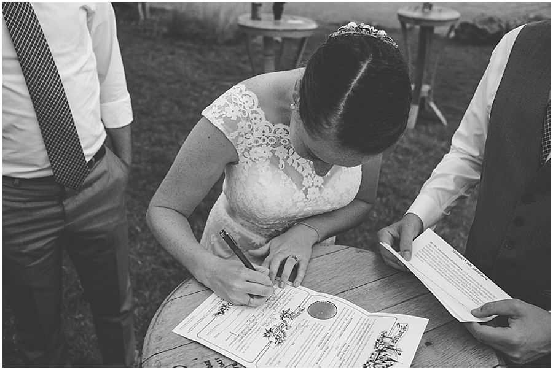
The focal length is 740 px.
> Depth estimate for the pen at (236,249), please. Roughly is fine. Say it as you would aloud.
four feet
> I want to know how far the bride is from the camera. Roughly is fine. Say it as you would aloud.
five feet
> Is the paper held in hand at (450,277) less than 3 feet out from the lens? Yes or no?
no
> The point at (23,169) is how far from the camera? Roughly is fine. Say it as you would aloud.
five feet
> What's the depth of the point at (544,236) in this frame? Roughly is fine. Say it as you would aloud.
four feet
